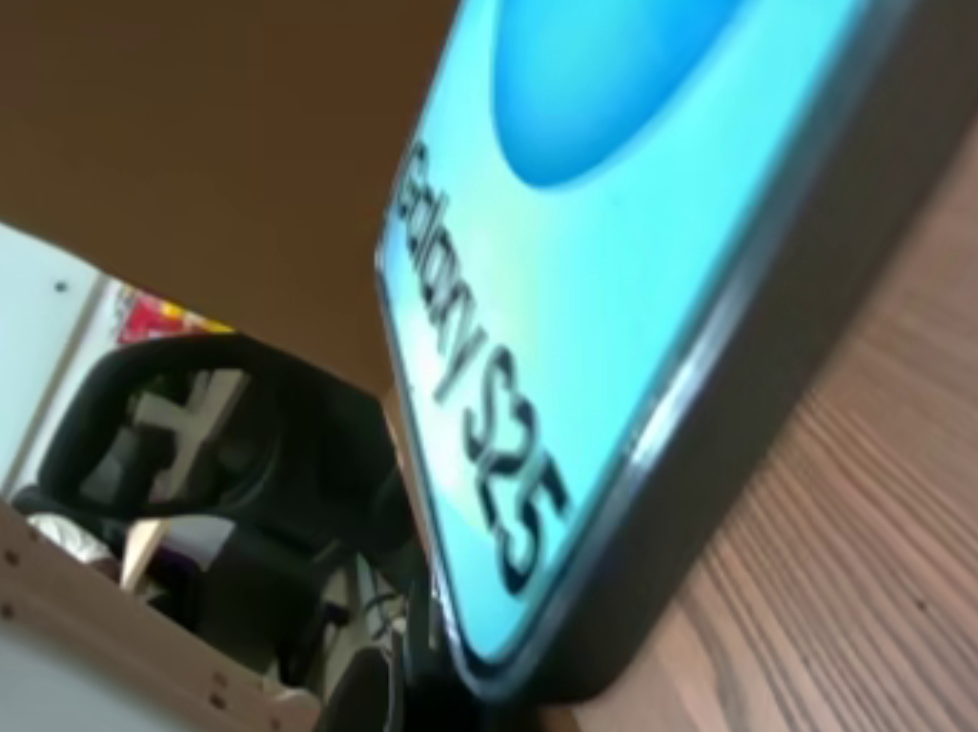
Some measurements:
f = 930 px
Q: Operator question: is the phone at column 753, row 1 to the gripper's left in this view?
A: No.
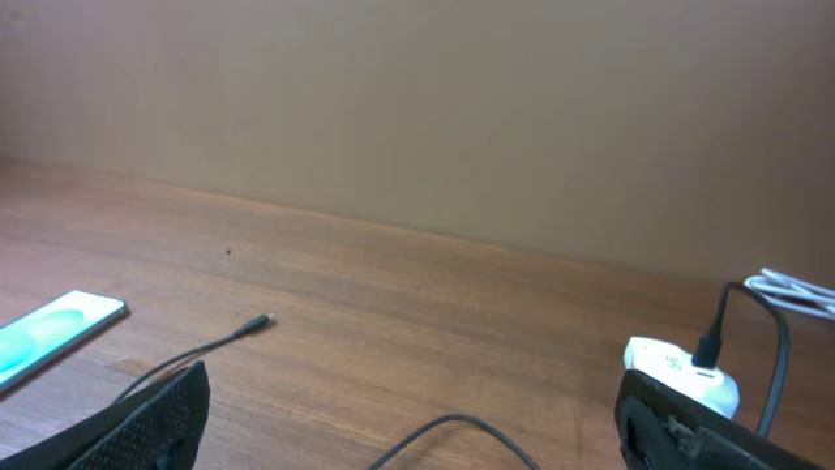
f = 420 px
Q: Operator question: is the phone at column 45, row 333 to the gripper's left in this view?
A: Yes.
